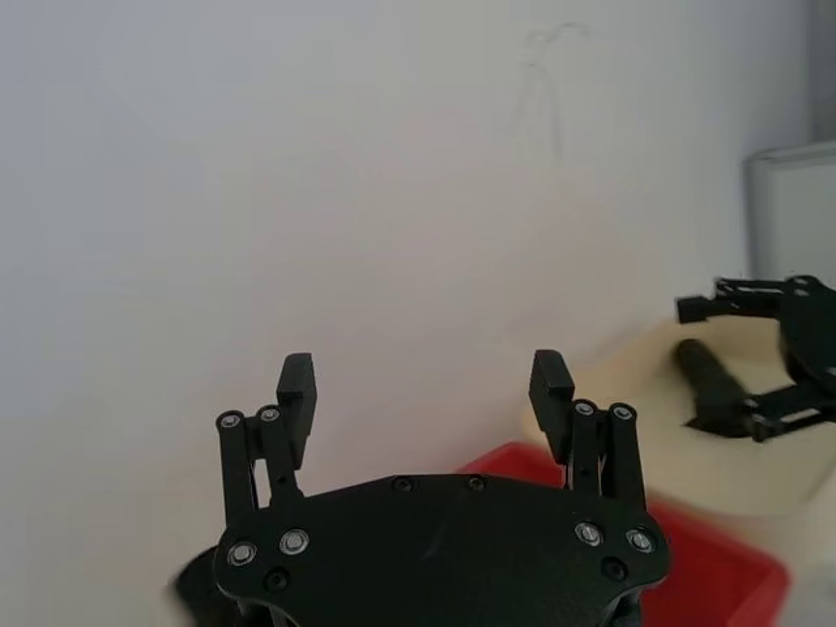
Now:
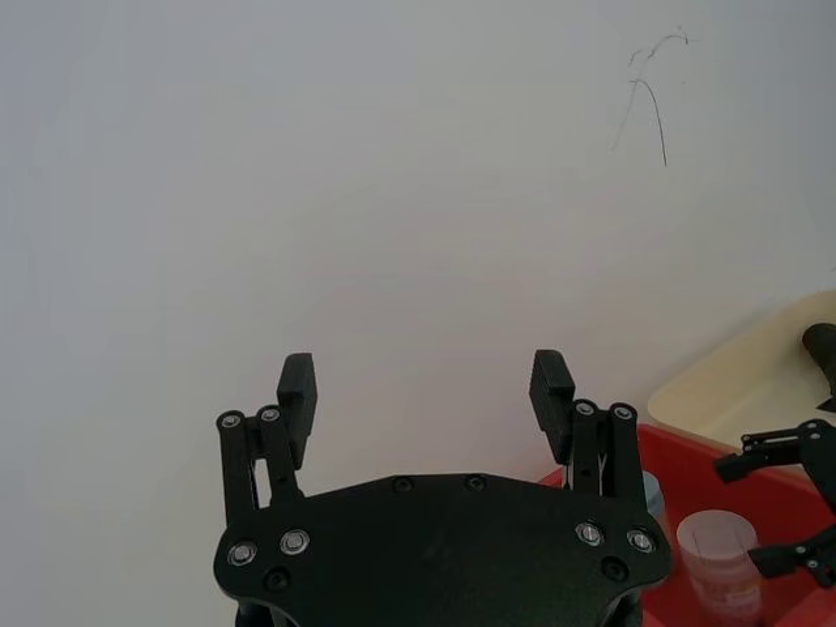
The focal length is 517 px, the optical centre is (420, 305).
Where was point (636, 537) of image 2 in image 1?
on the gripper
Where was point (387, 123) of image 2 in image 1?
[158, 26]
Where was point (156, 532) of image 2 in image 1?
out of view
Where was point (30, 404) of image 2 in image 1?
out of view
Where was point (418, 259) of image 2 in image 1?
[196, 230]
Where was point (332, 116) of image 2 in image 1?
out of view
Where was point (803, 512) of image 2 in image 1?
hidden
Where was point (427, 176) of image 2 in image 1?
[218, 117]
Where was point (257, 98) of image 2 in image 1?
out of view
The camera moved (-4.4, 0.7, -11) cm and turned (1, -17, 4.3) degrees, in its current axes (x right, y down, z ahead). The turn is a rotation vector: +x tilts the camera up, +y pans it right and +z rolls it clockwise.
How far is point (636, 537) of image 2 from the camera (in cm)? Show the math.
Match in image 1: it moves with the camera, so can't triangulate
Depth ~ 10.3 cm
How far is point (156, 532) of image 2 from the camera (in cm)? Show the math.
Match in image 1: out of view, so can't triangulate
Depth ~ 39.4 cm
